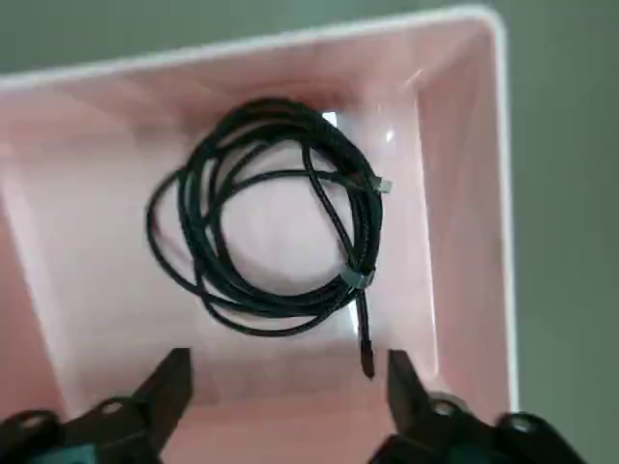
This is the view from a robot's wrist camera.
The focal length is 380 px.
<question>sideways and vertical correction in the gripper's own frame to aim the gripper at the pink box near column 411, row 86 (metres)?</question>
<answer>To center the pink box near column 411, row 86 on the tool axis, the gripper moves 0.071 m to the right and 0.136 m up.</answer>
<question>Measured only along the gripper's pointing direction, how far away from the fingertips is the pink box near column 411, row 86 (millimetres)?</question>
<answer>About 104 mm.</answer>
